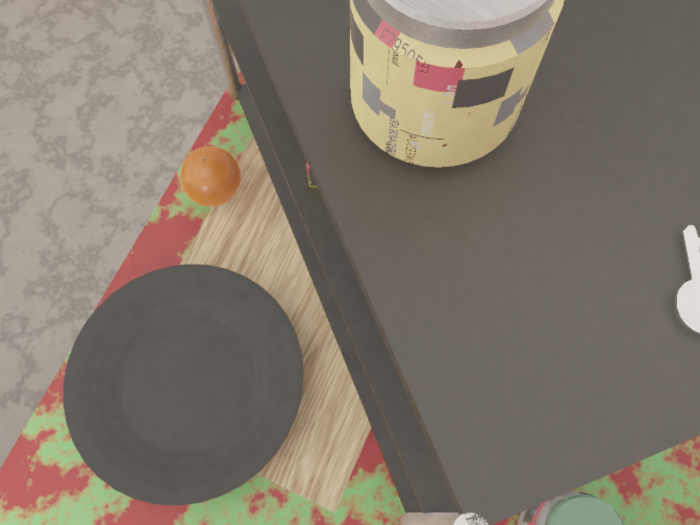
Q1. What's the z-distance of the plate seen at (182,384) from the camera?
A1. I'd say 67.5 cm.

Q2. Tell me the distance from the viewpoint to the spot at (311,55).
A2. I'd estimate 37.3 cm.

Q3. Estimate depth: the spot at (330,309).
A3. Estimated at 69.1 cm.

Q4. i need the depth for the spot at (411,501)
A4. Around 62.6 cm.

